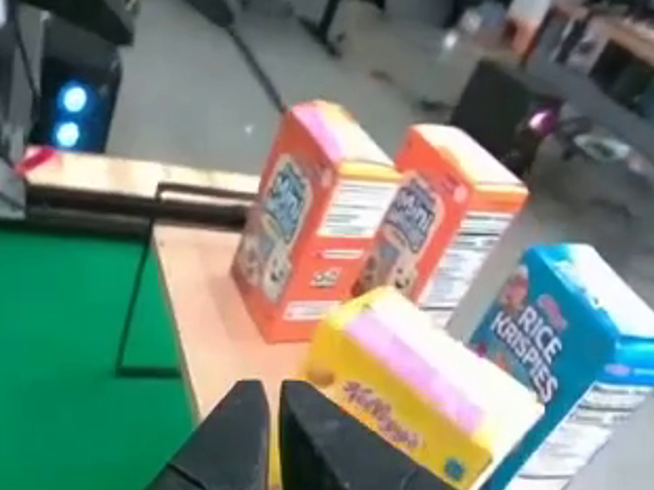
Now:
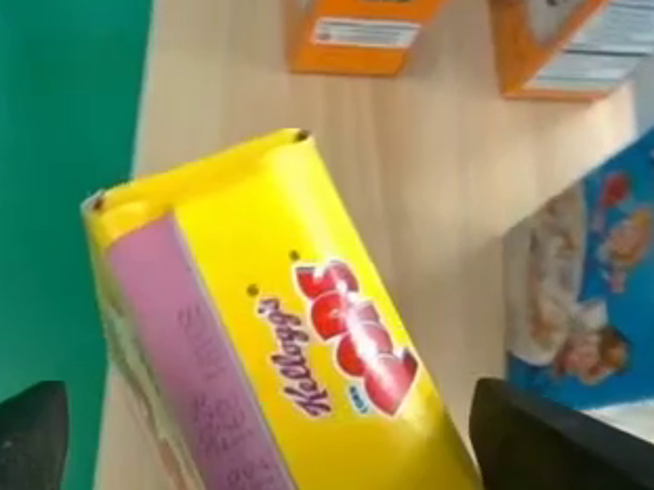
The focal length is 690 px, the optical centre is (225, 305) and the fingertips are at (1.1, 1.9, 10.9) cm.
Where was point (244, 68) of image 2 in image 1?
[240, 343]
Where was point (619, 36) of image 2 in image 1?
[439, 297]
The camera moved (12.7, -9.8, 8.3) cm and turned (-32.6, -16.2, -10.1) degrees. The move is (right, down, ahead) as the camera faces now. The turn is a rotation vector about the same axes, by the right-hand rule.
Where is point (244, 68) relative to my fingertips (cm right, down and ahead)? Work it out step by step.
Same point in image 1: (240, 343)
Lens distortion: small
Corrected for the turn = (240, 343) rotated by (32.6, 16.2, 10.1) degrees = (496, -72)
Parallax in x = 496 - 244 = 252 px
Pixels from centre = 496 - 225 = 271 px
Depth = (focal length × move right - pixels from centre × move ahead) / parallax = (690 × 12.7 - 271 × 8.3) / 252 = (8763 - 2249.3) / 252 = 6513.7 / 252 = 25.8 cm
Right of the camera = (x - centre x) × depth / focal length = (244 - 225) × 25.8 / 690 = 0.7 cm
Down from the camera = (y - centre y) × depth / focal length = (68 - 305) × 25.8 / 690 = -8.9 cm
From the fingertips = (right, down, depth) - fingertips = (0.7, -8.9, 25.8) - (1.1, 1.9, 10.9) = (-0.4, -10.8, 14.9) cm
Between the fingers? no
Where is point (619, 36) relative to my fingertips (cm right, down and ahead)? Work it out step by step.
Same point in image 1: (439, 297)
Lens distortion: small
Corrected for the turn = (439, 297) rotated by (32.6, 16.2, 10.1) degrees = (795, -109)
Parallax in x = 795 - 619 = 176 px
Pixels from centre = 795 - 225 = 570 px
Depth = (focal length × move right - pixels from centre × move ahead) / parallax = (690 × 12.7 - 570 × 8.3) / 176 = (8763 - 4731) / 176 = 4032 / 176 = 22.9 cm
Right of the camera ≈ 13.3 cm
Down from the camera ≈ -9.0 cm
From the fingertips = (right, down, depth) - fingertips = (13.3, -9.0, 22.9) - (1.1, 1.9, 10.9) = (12.2, -10.9, 12.0) cm
Between the fingers? no
